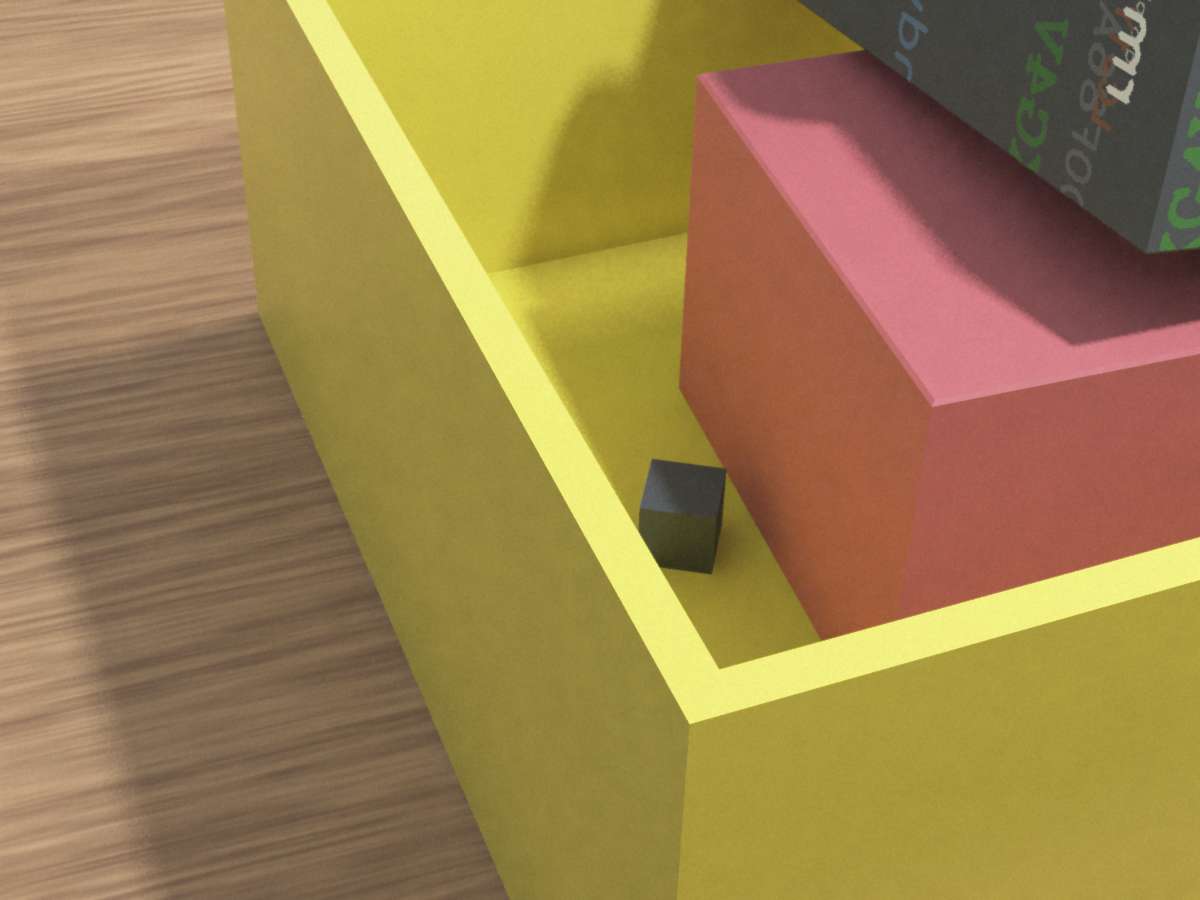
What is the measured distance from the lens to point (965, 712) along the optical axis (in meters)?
0.258

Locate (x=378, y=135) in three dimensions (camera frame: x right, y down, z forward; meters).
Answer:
(-0.038, -0.053, 0.338)

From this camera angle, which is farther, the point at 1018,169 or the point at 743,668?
the point at 1018,169

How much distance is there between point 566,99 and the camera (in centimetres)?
48.5

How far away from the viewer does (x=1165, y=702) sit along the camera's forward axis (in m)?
0.274

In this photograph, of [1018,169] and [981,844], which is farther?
[1018,169]

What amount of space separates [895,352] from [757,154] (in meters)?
0.067

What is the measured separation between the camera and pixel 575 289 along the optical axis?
0.505m

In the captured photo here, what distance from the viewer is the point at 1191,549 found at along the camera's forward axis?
26.3 centimetres

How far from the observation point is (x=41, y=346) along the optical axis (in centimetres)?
48.8

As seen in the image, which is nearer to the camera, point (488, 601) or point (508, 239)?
point (488, 601)

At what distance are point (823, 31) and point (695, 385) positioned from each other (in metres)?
0.105

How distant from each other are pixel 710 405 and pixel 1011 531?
0.346ft

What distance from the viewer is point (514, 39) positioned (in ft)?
1.539

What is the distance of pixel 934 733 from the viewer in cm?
25.8

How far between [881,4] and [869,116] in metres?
0.022

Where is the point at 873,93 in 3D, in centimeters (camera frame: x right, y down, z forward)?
(5.7, -7.4, 41.4)
